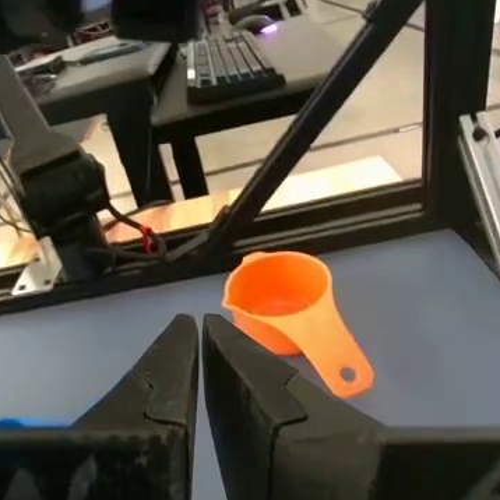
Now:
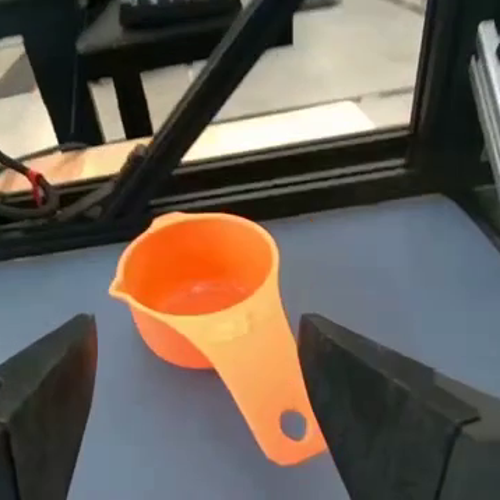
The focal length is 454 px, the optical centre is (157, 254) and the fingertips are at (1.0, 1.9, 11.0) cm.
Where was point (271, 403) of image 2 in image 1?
[334, 364]
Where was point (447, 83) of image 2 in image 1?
[443, 152]
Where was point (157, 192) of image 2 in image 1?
[238, 236]
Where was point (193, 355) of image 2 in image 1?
[282, 342]
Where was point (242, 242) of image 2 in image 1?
[305, 270]
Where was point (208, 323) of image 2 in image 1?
[290, 320]
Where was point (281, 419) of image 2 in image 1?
[340, 373]
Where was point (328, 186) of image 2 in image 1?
[366, 227]
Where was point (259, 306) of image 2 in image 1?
[321, 309]
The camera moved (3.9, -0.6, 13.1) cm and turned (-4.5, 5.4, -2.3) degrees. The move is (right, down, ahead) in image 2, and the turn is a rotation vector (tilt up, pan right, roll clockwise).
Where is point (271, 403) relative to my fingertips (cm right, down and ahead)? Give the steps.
Same point in image 1: (334, 364)
Lens distortion: small
With the camera's turn undone = (334, 364) rotated by (4.5, -5.4, 2.3) degrees = (280, 330)
Parallax in y = 330 − 403 = -73 px
Pixels from centre = 330 − 254 = 76 px
Depth = (focal length × move down − pixels from centre × move ahead) / parallax = (454 × (-0.6) − 76 × 13.1) / (-73) = (-272.4 − 995.6) / (-73) = -1268 / (-73) = 17.4 cm
Right of the camera = (x − centre x) × depth / focal length = (271 − 157) × 17.4 / 454 = 4.4 cm
Down from the camera = (y − centre y) × depth / focal length = (403 − 254) × 17.4 / 454 = 5.7 cm
Offset = (right, down, depth) − fingertips = (4.4, 5.7, 17.4) − (1.0, 1.9, 11.0) = (3.4, 3.8, 6.4) cm
Between the fingers? no
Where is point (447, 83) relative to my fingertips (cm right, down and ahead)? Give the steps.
Same point in image 1: (443, 152)
Lens distortion: small
With the camera's turn undone = (443, 152) rotated by (4.5, -5.4, 2.3) degrees = (396, 131)
Parallax in x = 396 − 447 = -51 px
Pixels from centre = 396 − 157 = 239 px
Depth = (focal length × move right − pixels from centre × move ahead) / parallax = (454 × 3.9 − 239 × 13.1) / (-51) = (1770.6 − 3130.9) / (-51) = -1360.3 / (-51) = 26.7 cm
Right of the camera ≈ 17.3 cm
Down from the camera ≈ -10.2 cm
Offset = (right, down, depth) − fingertips = (17.3, -10.2, 26.7) − (1.0, 1.9, 11.0) = (16.3, -12.1, 15.7) cm
Between the fingers? no
